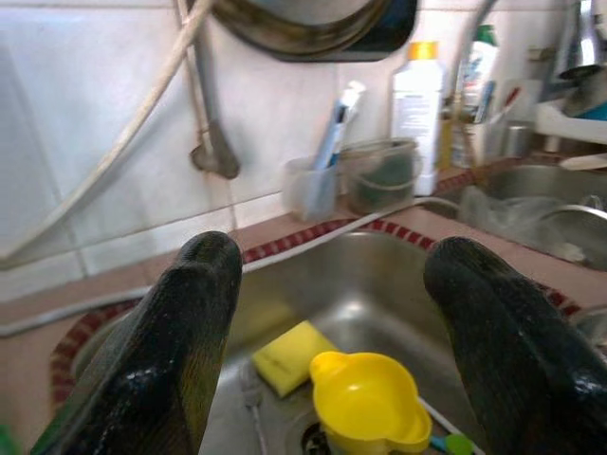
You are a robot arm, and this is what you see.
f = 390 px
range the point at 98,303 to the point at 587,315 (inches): 17.3
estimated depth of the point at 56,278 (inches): 16.5
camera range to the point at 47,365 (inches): 12.5
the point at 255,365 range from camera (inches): 19.2
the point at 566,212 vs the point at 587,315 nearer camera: point at 587,315
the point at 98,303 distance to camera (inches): 15.0
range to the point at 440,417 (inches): 16.6
